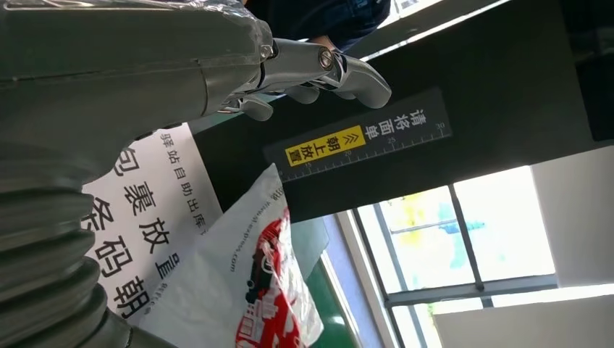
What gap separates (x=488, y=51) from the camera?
0.804 ft

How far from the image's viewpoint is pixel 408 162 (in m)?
0.289

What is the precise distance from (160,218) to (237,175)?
9.5 centimetres

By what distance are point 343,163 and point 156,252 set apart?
19.1cm

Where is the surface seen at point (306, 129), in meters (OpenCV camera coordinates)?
(-0.001, -0.042, 0.313)

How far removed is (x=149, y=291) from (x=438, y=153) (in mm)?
275

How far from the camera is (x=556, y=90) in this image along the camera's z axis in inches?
9.29

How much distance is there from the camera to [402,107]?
0.911 feet

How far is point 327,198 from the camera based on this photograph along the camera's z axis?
0.326 m

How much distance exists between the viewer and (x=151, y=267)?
0.875 feet

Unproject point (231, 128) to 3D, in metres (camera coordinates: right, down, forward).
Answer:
(-0.083, -0.047, 0.341)

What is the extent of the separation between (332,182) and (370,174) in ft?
0.129

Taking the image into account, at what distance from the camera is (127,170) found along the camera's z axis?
27.1cm

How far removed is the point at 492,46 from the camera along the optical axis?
0.797 ft

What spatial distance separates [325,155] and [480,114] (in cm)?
14.1

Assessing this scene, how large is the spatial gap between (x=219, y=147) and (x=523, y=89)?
292mm

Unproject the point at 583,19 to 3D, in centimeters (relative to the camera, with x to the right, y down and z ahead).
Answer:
(19.6, -10.8, 22.1)

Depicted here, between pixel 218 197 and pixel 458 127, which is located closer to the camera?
pixel 458 127

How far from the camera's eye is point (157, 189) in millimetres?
294
